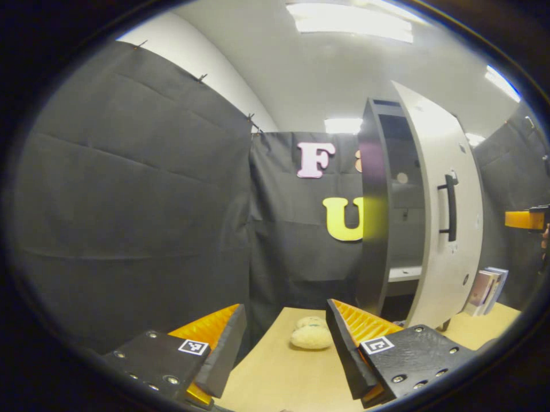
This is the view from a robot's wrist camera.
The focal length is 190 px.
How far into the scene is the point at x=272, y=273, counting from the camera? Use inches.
41.5 in
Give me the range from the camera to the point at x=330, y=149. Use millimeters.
1272 mm
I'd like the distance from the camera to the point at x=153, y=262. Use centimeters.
54.6 cm
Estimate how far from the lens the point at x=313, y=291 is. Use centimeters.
100.4 cm
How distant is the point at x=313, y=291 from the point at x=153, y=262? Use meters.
0.905 m
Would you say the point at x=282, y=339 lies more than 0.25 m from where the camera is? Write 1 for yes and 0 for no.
1
